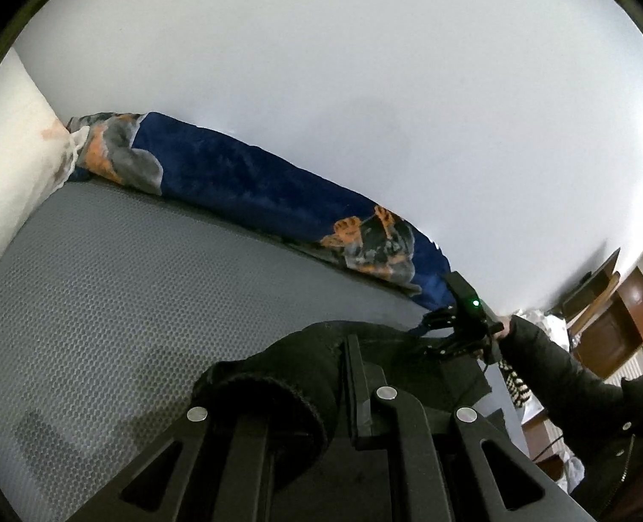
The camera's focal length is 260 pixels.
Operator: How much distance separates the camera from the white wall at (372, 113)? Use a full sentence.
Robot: The range from the camera to the white wall at (372, 113) is 37.3 centimeters.
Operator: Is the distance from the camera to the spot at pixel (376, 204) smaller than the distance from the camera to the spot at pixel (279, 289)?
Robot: No
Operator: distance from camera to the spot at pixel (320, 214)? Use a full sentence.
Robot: The spot at pixel (320, 214) sits 37.9 centimeters from the camera.
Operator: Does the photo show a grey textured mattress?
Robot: Yes
